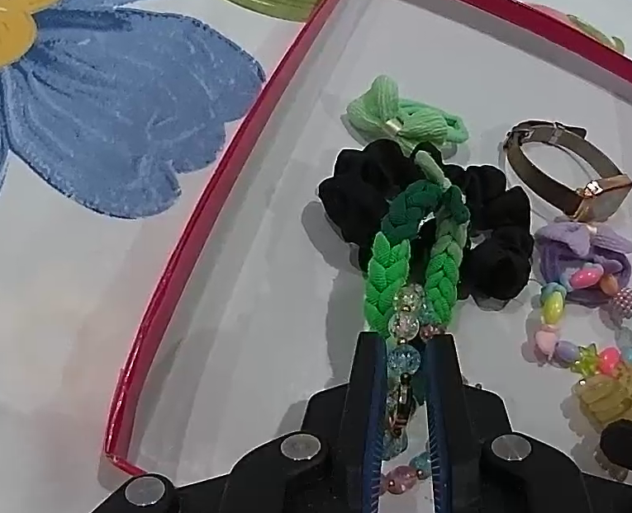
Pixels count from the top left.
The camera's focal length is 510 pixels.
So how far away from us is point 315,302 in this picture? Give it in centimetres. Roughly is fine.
17 cm

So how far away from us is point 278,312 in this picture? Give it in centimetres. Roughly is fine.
16 cm

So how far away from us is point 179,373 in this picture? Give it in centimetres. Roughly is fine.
15 cm

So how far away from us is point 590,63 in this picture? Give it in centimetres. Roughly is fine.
27 cm

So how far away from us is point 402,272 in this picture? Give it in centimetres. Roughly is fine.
15 cm

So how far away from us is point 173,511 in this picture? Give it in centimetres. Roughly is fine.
7 cm

